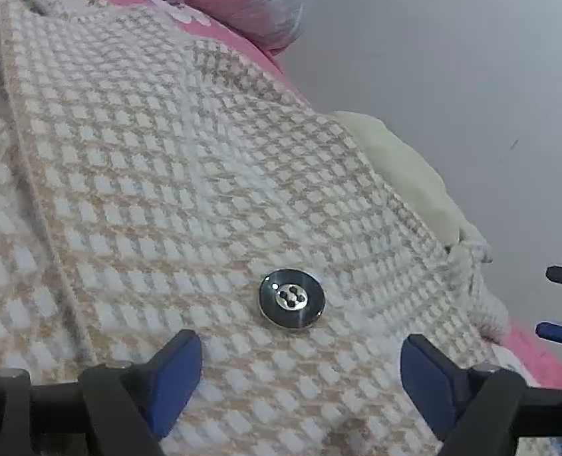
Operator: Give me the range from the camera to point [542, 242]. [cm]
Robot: 126.5 cm
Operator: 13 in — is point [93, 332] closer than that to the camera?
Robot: Yep
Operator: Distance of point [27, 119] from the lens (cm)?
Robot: 18.0 cm
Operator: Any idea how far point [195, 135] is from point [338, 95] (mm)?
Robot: 1538 mm
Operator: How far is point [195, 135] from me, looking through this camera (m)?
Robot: 0.291 m
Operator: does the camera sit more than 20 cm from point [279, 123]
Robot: Yep
